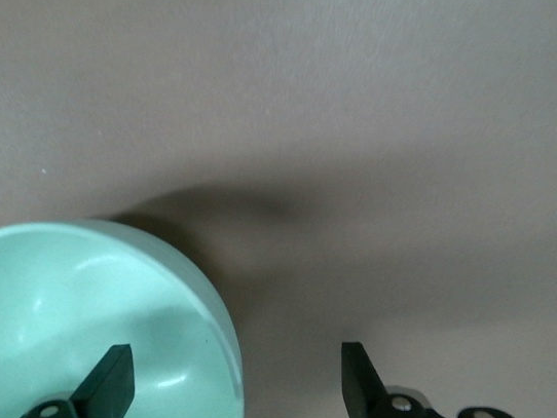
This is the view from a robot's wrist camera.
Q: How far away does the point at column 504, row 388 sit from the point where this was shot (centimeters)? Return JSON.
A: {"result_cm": 18.8}
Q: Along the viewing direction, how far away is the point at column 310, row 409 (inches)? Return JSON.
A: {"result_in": 7.9}
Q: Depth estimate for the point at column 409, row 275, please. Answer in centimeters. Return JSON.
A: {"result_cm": 17.7}
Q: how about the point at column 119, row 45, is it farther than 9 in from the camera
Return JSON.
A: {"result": false}
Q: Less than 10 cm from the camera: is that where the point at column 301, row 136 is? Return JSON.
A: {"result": false}
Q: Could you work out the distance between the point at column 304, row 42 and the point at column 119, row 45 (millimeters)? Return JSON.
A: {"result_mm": 76}
